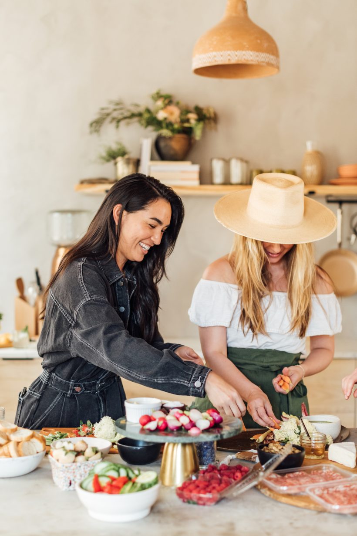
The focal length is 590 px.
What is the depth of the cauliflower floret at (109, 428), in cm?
165.7
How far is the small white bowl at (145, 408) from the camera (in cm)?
144.8
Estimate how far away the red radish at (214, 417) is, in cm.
143.0
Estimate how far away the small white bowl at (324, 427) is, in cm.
178.2
